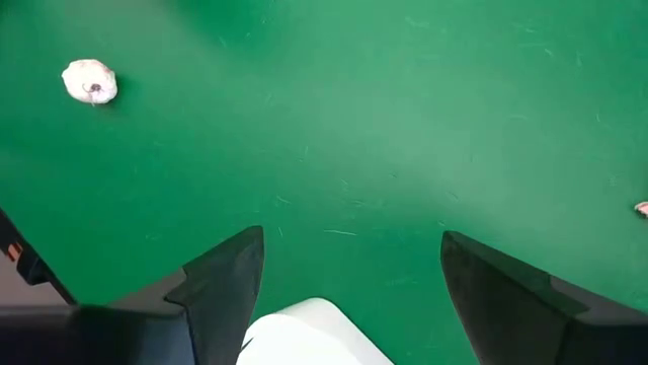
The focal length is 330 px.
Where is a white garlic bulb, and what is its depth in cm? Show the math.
Pixel: (88, 77)
Edge pixels: (87, 60), (91, 102)
Apparent size = √((91 − 87)² + (102 − 60)²) = 42 px
Physical size ≈ 4.1 cm
Depth = focal length × physical size ÷ apparent size = 330 × 4.1 ÷ 42 = 32.2 cm
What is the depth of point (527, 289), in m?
0.068
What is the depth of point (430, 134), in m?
0.257
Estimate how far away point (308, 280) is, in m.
0.277
